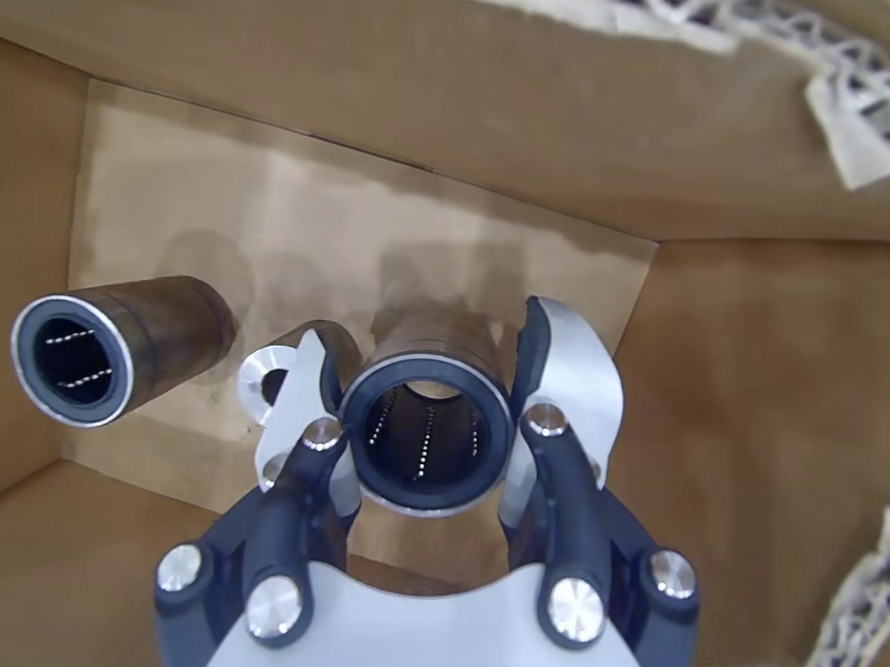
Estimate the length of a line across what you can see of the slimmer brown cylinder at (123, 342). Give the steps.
Physical span: about 4.9 cm
Opposite edges: (112, 284), (136, 407)
Span in pixels = sqrt((136 - 112)^2 + (407 - 284)^2) = 125 px
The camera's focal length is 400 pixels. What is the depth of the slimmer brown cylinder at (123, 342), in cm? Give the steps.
Distance = focal length * physical span / span in pixels = 400 * 4.9 / 125 = 15.7 cm
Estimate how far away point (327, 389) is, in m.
0.105
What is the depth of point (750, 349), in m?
0.111
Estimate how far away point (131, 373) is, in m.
0.139
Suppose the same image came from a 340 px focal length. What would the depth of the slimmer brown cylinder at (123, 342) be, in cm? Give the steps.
Distance = focal length * physical span / span in pixels = 340 * 4.9 / 125 = 13.3 cm
